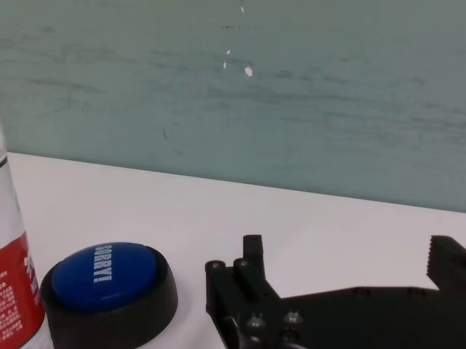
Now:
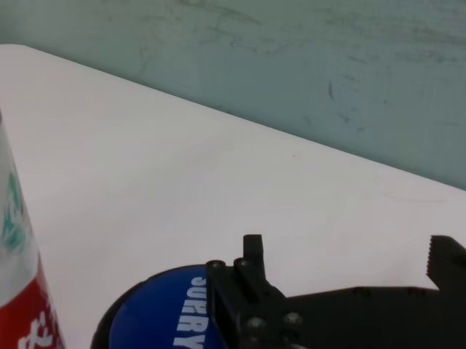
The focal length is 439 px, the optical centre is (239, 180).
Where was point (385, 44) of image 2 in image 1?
[192, 100]
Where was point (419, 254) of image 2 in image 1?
[231, 222]
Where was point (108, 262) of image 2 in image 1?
hidden
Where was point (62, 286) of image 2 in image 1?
out of view
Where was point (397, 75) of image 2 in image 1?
[203, 118]
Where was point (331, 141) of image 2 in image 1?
[171, 169]
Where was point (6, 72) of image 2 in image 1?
out of view
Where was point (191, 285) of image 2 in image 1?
[93, 248]
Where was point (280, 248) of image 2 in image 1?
[145, 236]
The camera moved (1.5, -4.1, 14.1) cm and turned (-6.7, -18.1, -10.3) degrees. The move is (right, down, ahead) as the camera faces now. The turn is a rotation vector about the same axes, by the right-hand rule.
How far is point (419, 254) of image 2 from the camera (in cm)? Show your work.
Match in image 1: (231, 222)
Lens distortion: small
Without the rotation = (231, 222) rotated by (6.7, 18.1, 10.3) degrees = (370, 182)
Parallax in y = 182 - 254 = -72 px
Pixels from centre = 182 - 180 = 2 px
Depth = (focal length · move down - pixels from centre · move ahead) / parallax = (439 · (-4.1) - 2 · 14.1) / (-72) = (-1799.9 - 28.2) / (-72) = -1828.1 / (-72) = 25.4 cm
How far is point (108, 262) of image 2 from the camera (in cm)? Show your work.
Match in image 1: hidden, so can't triangulate
Estimated depth ≈ 24.9 cm
